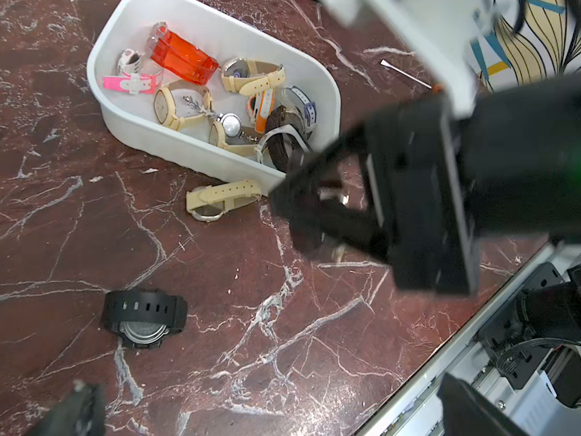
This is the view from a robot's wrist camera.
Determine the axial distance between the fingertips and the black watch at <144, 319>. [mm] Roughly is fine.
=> 116mm
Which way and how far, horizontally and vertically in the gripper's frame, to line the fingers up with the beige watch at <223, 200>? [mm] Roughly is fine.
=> left 48mm, down 78mm
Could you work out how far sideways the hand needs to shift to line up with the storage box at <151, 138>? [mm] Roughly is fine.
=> left 109mm
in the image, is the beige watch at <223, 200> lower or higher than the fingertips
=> higher
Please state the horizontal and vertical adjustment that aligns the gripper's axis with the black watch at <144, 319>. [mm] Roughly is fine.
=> left 87mm, down 90mm
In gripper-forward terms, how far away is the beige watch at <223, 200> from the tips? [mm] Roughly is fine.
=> 258mm
